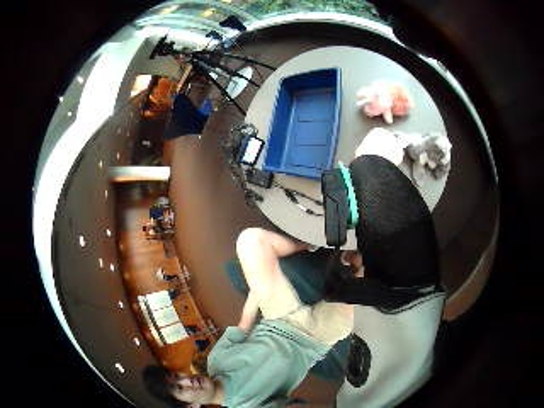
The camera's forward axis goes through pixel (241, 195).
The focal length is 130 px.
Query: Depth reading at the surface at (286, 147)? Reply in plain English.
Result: Approximately 48 cm.
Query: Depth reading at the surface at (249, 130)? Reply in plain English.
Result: Approximately 55 cm.
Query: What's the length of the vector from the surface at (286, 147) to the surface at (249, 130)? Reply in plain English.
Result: 19 cm or so.
